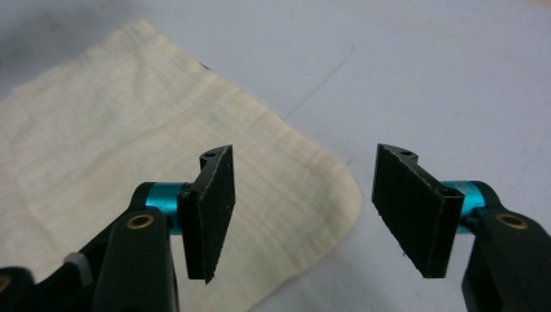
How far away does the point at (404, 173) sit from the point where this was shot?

It's 8.4cm away.

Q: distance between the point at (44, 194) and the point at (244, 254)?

About 15.6cm apart.

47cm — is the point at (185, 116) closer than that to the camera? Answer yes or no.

Yes

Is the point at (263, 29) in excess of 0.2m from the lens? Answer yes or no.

Yes

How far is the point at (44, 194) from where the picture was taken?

Looks like 19.9cm.

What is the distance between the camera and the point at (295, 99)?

Its depth is about 20.2cm.

